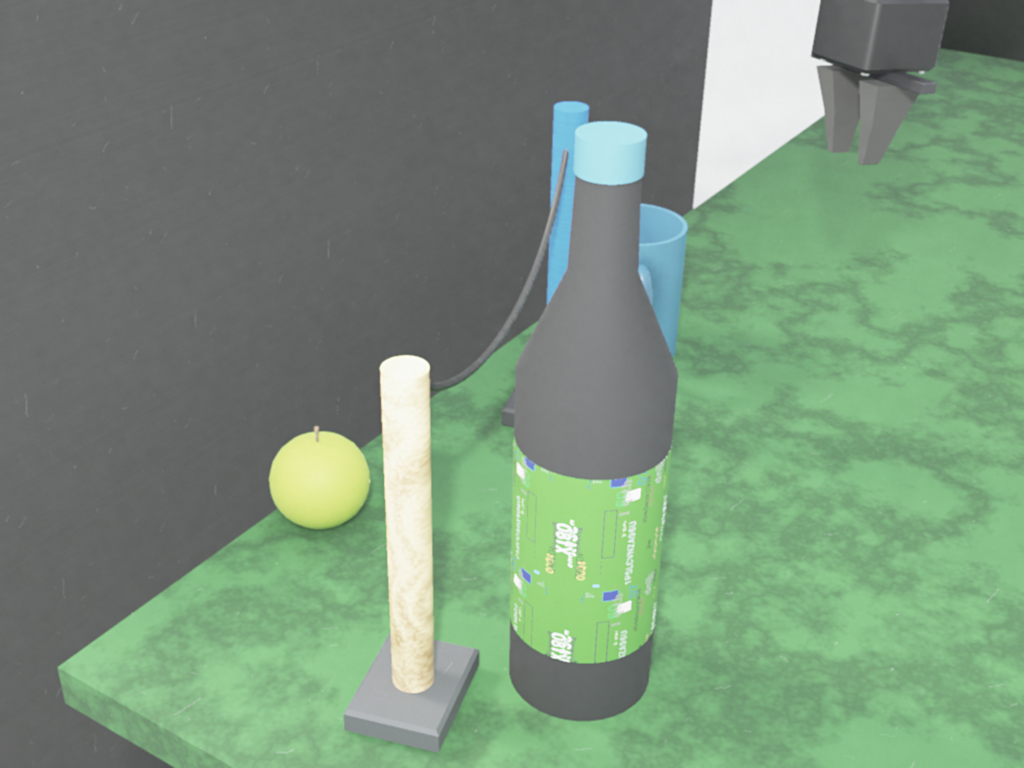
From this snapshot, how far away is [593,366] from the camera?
55.7cm

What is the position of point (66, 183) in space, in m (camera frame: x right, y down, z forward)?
(-0.354, -0.159, 1.008)

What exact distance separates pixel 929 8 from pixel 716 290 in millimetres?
444

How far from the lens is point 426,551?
1.990 ft

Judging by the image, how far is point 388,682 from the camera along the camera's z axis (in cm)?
65.3

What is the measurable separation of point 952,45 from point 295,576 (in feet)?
4.59

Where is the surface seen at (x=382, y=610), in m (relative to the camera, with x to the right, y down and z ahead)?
(-0.074, 0.129, 0.724)

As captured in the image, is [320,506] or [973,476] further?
[973,476]

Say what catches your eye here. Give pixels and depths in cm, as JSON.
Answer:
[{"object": "bottle", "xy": [592, 455], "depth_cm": 57.0}]

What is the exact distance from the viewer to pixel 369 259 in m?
1.39

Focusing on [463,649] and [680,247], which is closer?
[463,649]

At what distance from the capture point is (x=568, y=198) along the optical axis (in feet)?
2.67

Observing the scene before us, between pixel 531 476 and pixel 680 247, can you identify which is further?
pixel 680 247

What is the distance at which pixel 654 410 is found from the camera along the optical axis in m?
0.57

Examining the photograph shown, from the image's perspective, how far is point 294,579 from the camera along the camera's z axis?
0.75 m

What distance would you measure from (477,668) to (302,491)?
15.8 centimetres

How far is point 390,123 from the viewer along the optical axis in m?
1.35

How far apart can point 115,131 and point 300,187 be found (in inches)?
9.71
